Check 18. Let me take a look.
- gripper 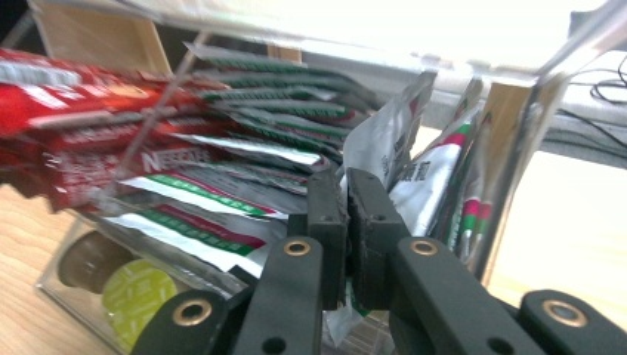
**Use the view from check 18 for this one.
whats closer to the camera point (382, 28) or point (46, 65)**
point (382, 28)

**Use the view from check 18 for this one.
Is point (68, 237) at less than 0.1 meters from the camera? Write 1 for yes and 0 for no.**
0

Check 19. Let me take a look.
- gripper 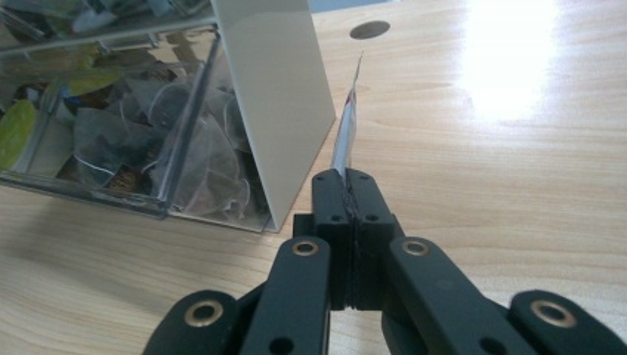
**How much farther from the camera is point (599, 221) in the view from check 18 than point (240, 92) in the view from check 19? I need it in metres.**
0.18

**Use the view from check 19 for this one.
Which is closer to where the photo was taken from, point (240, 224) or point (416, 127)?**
point (240, 224)

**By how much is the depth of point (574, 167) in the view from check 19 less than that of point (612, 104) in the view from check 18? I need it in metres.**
1.37

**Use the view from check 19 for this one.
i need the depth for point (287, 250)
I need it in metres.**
0.07

